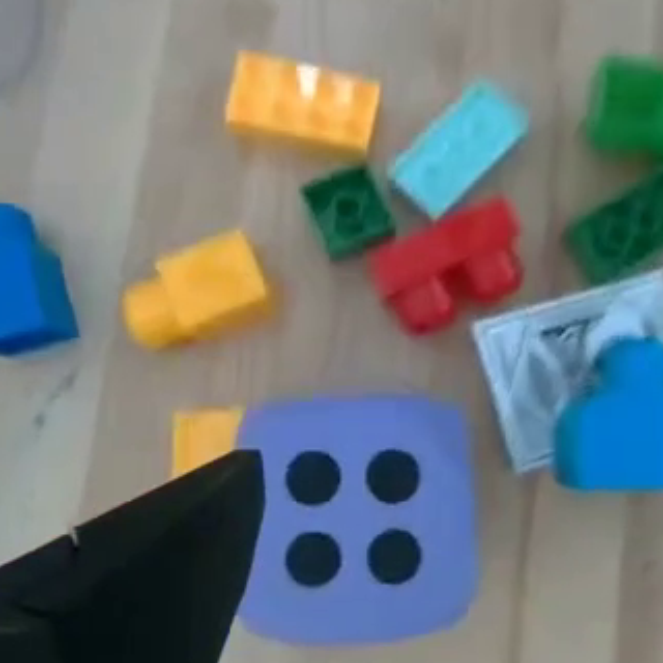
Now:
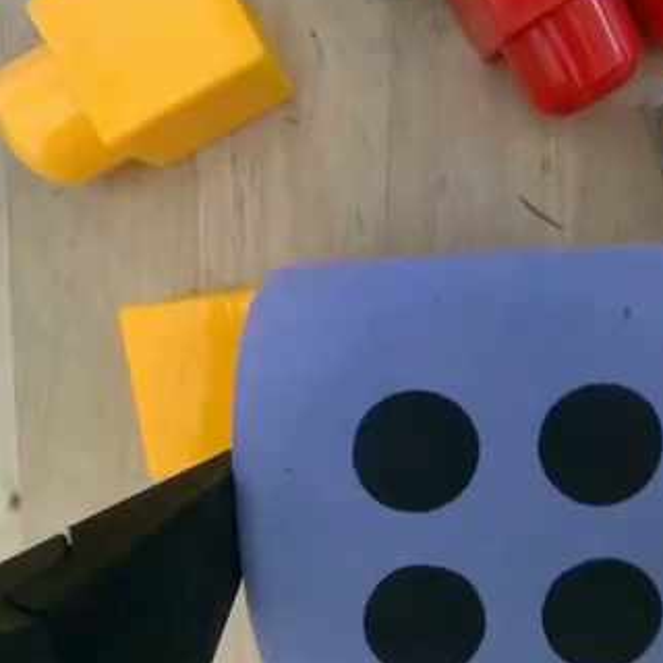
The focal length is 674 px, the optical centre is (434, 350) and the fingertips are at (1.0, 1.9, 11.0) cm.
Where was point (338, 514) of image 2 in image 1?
[275, 506]
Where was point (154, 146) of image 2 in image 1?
[204, 332]
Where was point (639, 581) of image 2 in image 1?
[410, 539]
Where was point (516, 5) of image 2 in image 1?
[394, 284]
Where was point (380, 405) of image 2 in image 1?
[298, 456]
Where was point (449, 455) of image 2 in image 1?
[328, 480]
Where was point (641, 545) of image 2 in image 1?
[412, 523]
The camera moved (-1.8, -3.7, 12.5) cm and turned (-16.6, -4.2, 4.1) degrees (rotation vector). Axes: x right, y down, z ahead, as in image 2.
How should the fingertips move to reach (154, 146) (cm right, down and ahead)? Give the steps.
In image 1: (204, 332)
Lens distortion: small
With the camera's turn undone = (204, 332) rotated by (16.6, 4.2, -4.1) degrees = (241, 148)
Disparity in x = 241 - 154 = 87 px
Pixels from centre = 241 - 434 = -193 px
Depth = (focal length * move right - pixels from centre * move ahead) / disparity = (674 * (-1.8) - (-193) * 12.5) / 87 = (-1213.2 - (-2412.5)) / 87 = 1199.3 / 87 = 13.8 cm
Right of the camera = (x - centre x) * depth / focal length = (154 - 434) * 13.8 / 674 = -5.7 cm
Down from the camera = (y - centre y) * depth / focal length = (146 - 350) * 13.8 / 674 = -4.2 cm
From the fingertips = (right, down, depth) - fingertips = (-5.7, -4.2, 13.8) - (1.0, 1.9, 11.0) = (-6.7, -6.1, 2.8) cm
Would the fingertips close on that exact spot? no
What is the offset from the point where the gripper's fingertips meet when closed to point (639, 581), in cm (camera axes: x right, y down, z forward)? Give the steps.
In image 1: (410, 539)
Lens distortion: small
With the camera's turn undone = (410, 539) rotated by (16.6, 4.2, -4.1) degrees = (466, 339)
Disparity in y = 339 - 581 = -242 px
Pixels from centre = 339 - 350 = -11 px
Depth = (focal length * move down - pixels from centre * move ahead) / disparity = (674 * (-3.7) - (-11) * 12.5) / (-242) = (-2493.8 - (-137.5)) / (-242) = -2356.3 / (-242) = 9.7 cm
Right of the camera = (x - centre x) * depth / focal length = (639 - 434) * 9.7 / 674 = 3.0 cm
Down from the camera = (y - centre y) * depth / focal length = (581 - 350) * 9.7 / 674 = 3.3 cm
From the fingertips = (right, down, depth) - fingertips = (3.0, 3.3, 9.7) - (1.0, 1.9, 11.0) = (2.0, 1.4, -1.3) cm
Would the fingertips close on that exact spot? yes
